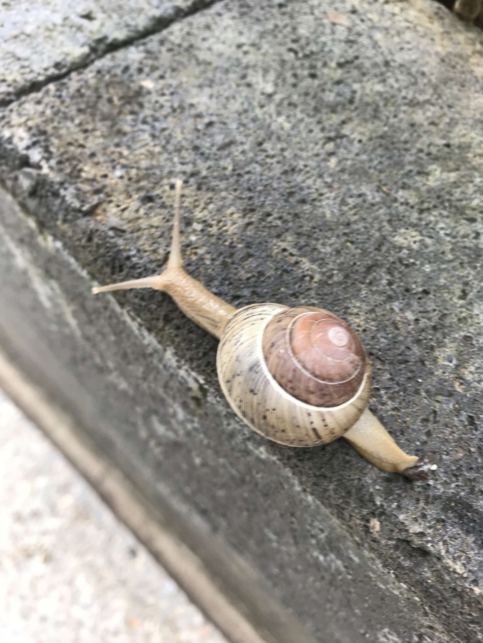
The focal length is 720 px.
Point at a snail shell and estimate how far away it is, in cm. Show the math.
Location: (293, 373)
Edges: (224, 330), (360, 414)
Size in pixels = √((360 − 224)² + (414 − 330)²) = 160 px
True size ≈ 2.2 cm
Distance = focal length × true size ÷ size in pixels = 720 × 2.2 ÷ 160 = 9.9 cm
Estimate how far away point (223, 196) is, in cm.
11.9
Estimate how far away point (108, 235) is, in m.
0.115
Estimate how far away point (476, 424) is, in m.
0.103
